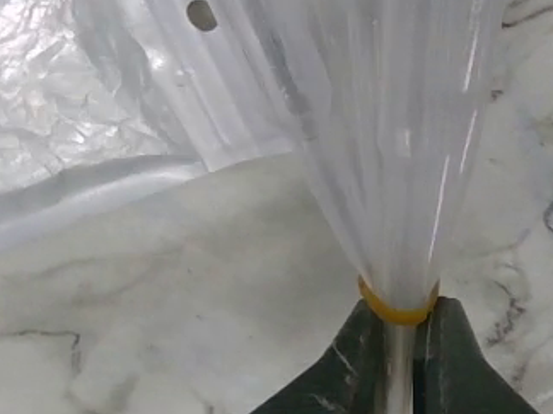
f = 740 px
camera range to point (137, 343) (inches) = 7.1
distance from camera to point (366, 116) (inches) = 5.9
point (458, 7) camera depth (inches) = 5.5
